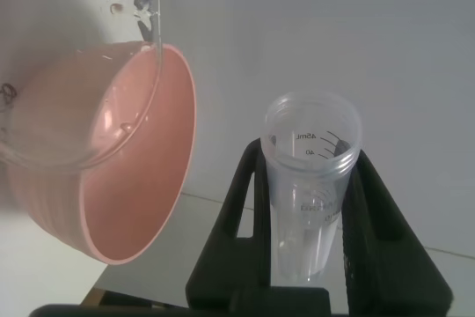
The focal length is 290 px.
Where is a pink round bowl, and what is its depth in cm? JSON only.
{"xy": [102, 207], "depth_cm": 22.2}
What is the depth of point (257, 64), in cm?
29.2
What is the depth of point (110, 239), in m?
0.20
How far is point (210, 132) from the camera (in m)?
0.35
